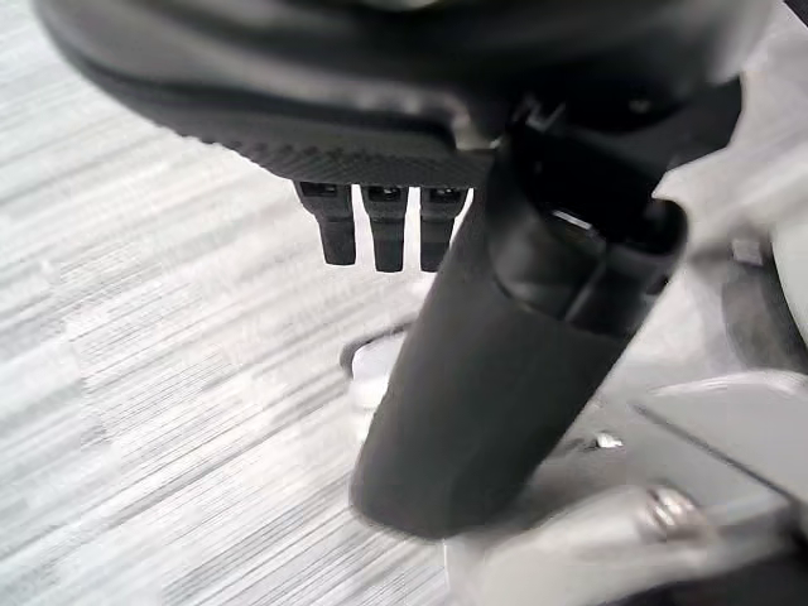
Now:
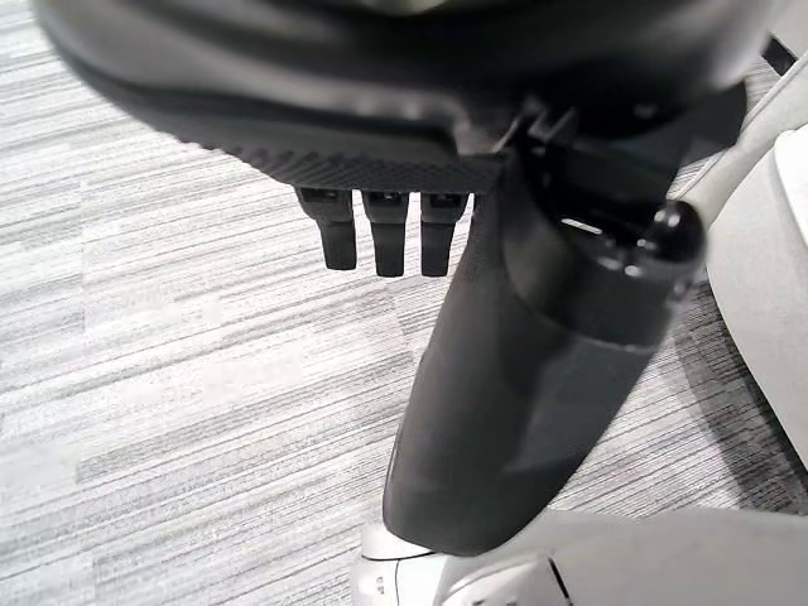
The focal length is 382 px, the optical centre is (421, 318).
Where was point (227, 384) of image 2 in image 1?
[293, 472]
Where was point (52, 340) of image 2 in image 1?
[74, 461]
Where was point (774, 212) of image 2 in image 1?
out of view
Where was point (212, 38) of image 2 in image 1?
on the gripper
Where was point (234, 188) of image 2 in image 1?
[226, 230]
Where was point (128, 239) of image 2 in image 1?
[117, 319]
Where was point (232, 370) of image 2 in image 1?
[294, 455]
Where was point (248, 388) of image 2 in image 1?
[316, 472]
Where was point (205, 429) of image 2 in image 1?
[284, 526]
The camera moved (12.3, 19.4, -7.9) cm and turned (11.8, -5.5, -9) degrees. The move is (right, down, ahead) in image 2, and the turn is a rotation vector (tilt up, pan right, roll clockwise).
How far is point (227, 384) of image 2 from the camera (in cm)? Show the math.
Match in image 1: (293, 472)
Lens distortion: small
With the camera's turn undone = (293, 472) rotated by (-11.8, 5.5, 9) degrees = (291, 544)
Parallax in y = 544 - 384 = 160 px
Pixels from centre = 544 - 318 = 226 px
Depth = (focal length * move down - pixels from centre * move ahead) / parallax = (382 * 19.4 - 226 * (-7.9)) / 160 = (7410.8 - (-1785.4)) / 160 = 9196.2 / 160 = 57.5 cm
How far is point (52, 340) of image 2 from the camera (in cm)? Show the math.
Match in image 1: (74, 461)
Lens distortion: small
With the camera's turn undone = (74, 461) rotated by (-11.8, 5.5, 9) degrees = (87, 486)
Parallax in y = 486 - 340 = 146 px
Pixels from centre = 486 - 318 = 168 px
Depth = (focal length * move down - pixels from centre * move ahead) / parallax = (382 * 19.4 - 168 * (-7.9)) / 146 = (7410.8 - (-1327.2)) / 146 = 8738 / 146 = 59.8 cm
